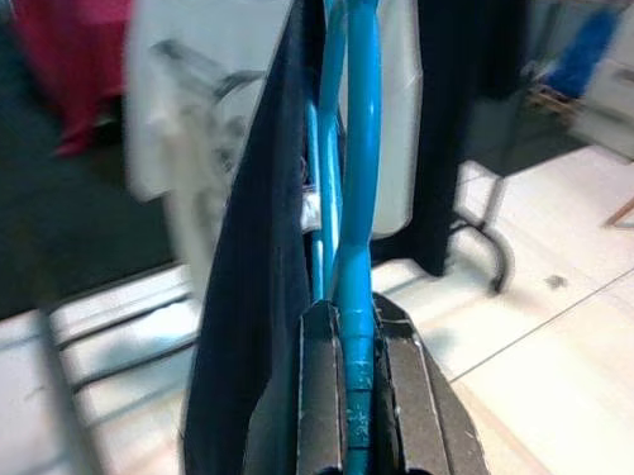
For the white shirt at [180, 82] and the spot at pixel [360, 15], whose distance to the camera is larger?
The white shirt at [180, 82] is farther.
